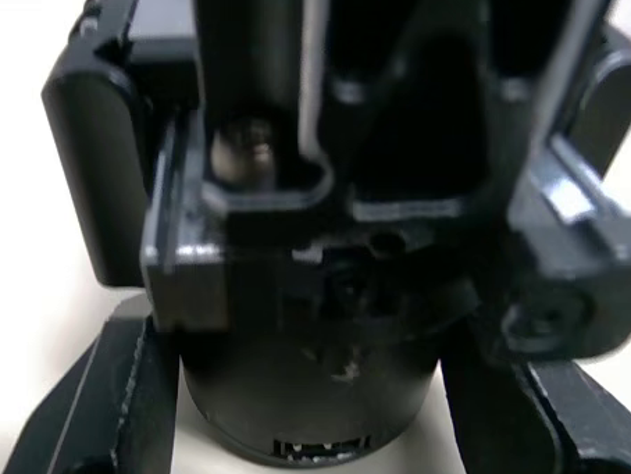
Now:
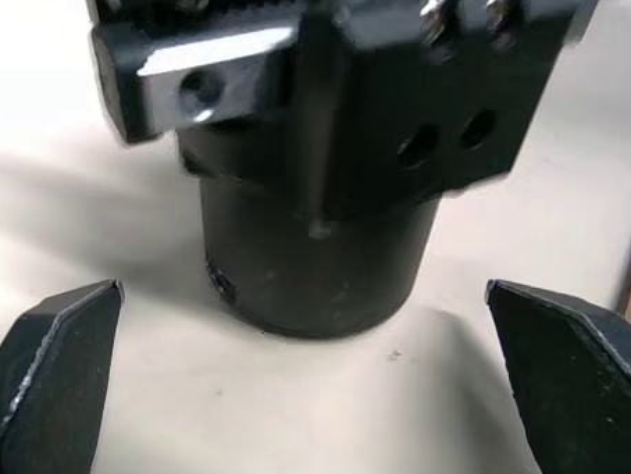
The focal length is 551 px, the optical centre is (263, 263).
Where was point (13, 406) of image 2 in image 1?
on the gripper
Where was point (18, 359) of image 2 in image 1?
on the gripper
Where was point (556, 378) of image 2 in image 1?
on the gripper
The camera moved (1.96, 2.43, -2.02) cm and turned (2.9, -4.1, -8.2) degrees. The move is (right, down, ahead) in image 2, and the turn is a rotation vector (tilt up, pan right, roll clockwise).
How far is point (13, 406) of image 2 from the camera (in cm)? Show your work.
Same point in image 1: it moves with the camera, so can't triangulate
Estimated depth ≈ 6.3 cm
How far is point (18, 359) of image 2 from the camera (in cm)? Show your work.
Same point in image 1: it moves with the camera, so can't triangulate
Estimated depth ≈ 6.9 cm
